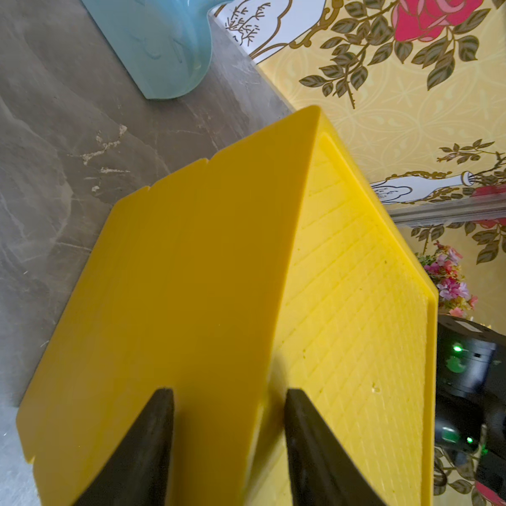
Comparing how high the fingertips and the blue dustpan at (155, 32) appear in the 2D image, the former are lower.
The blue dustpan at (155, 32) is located 14 inches from the end effector's fingertips.
